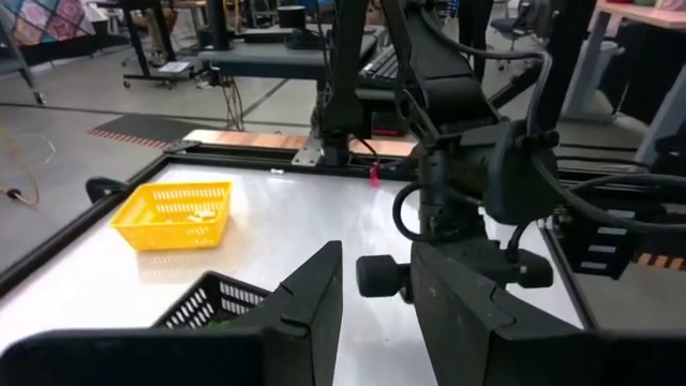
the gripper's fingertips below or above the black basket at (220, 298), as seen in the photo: above
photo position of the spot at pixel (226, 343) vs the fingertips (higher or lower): lower
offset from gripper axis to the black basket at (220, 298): left by 161 mm and down by 200 mm
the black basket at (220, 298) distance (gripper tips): 358 mm
